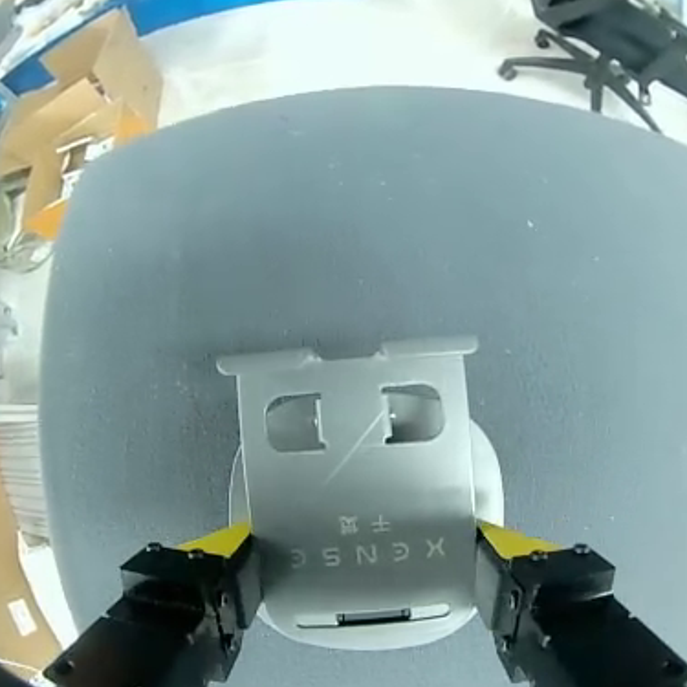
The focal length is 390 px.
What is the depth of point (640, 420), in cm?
15.0
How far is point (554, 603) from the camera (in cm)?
6.4
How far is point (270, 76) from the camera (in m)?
0.985
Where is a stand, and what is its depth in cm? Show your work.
Position in the image: (354, 458)
Edge pixels: (248, 507), (477, 488)
Size in pixels = √((477 - 248)² + (507 - 488)²) = 230 px
True size ≈ 6.4 cm
Distance from the camera = focal length · true size / size in pixels = 390 · 6.4 / 230 = 10.9 cm
